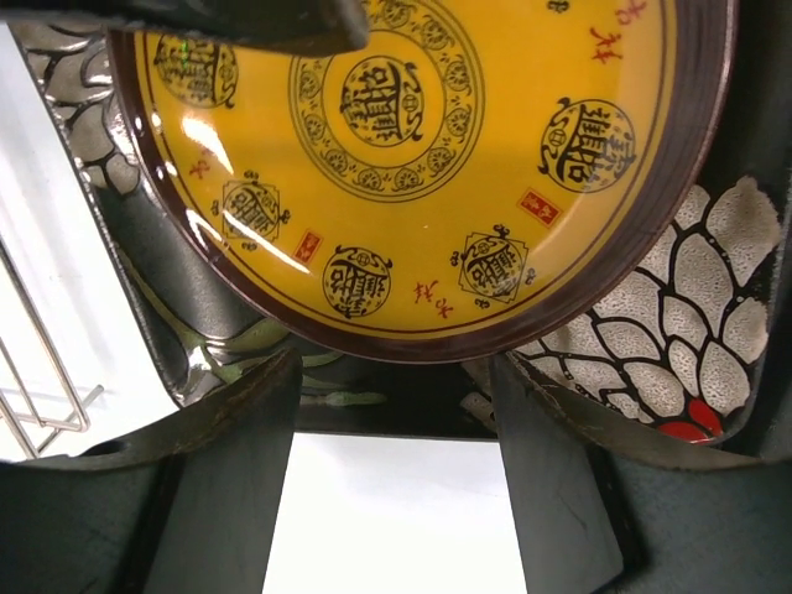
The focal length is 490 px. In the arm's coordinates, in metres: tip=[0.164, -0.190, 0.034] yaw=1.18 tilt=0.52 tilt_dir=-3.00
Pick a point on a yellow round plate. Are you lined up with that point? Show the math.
Yellow round plate: pixel (427, 194)
Where the gripper would land: (400, 347)
Offset right in the image ≈ 0.007 m
Offset up in the image ≈ 0.047 m
Image right, in the arm's axes = (cos(yaw), sin(yaw)) = (cos(1.18), sin(1.18)) = (0.381, 0.925)
Image up, in the arm's axes = (-sin(yaw), cos(yaw)) = (-0.925, 0.381)
Move = offset right * image right + offset up * image up = 0.007 * (0.381, 0.925) + 0.047 * (-0.925, 0.381) = (-0.041, 0.024) m
New position = tip + move = (0.164, -0.190) + (-0.041, 0.024) = (0.123, -0.166) m
Distance to move = sqrt((-0.041)^2 + 0.024^2) = 0.048 m
Lined up (within 0.02 m)? 0.048 >= 0.02, so no
